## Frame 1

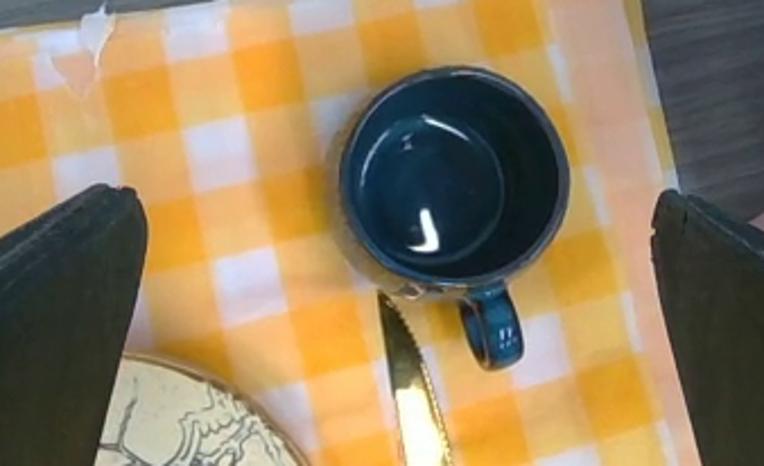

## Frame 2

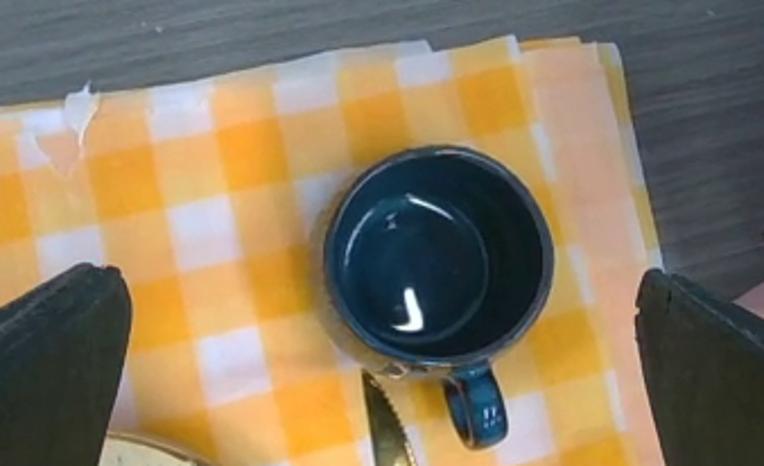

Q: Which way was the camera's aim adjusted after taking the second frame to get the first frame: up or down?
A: down
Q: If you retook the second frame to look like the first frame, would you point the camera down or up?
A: down
